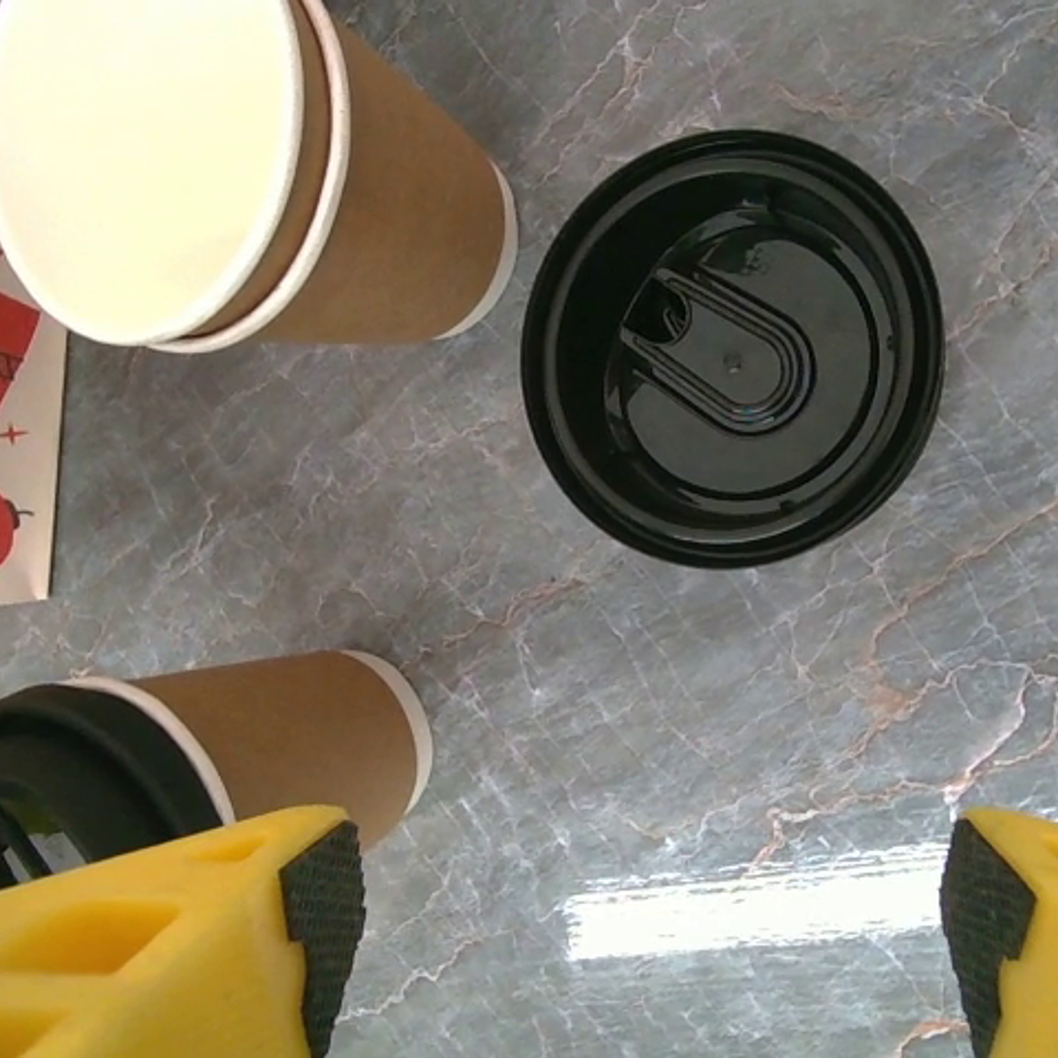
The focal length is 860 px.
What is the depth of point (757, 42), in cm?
22.6
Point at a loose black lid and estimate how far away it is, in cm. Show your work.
Pixel: (728, 340)
Endpoints: (732, 131), (732, 567)
Apparent size = 567 - 131 = 436 px
Physical size ≈ 8.9 cm
Distance from the camera = focal length · physical size / apparent size = 860 · 8.9 / 436 = 17.6 cm
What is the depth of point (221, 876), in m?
0.073
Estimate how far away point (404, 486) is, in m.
0.279
